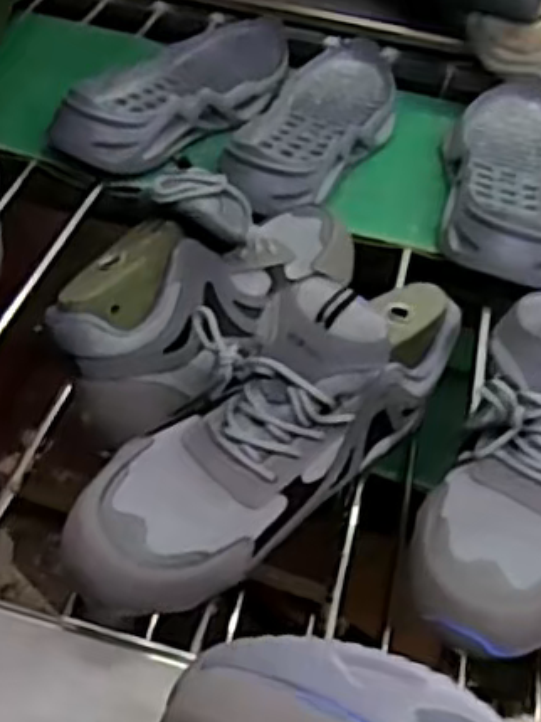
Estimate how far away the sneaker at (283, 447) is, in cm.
55.4
